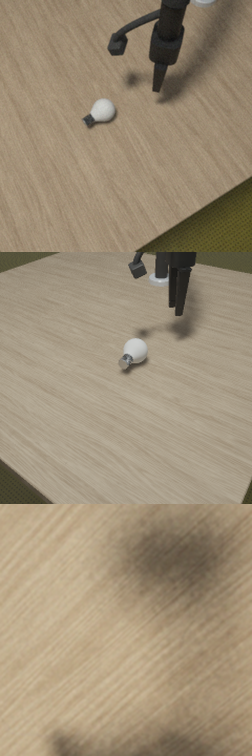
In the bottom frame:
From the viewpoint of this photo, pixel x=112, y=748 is 19.8 cm away.
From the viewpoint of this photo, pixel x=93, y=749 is 19.7 cm away.
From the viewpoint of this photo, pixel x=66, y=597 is 17.7 cm away.
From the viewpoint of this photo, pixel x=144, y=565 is 17.6 cm away.
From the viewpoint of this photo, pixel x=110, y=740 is 19.7 cm away.
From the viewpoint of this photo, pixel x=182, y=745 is 20.1 cm away.
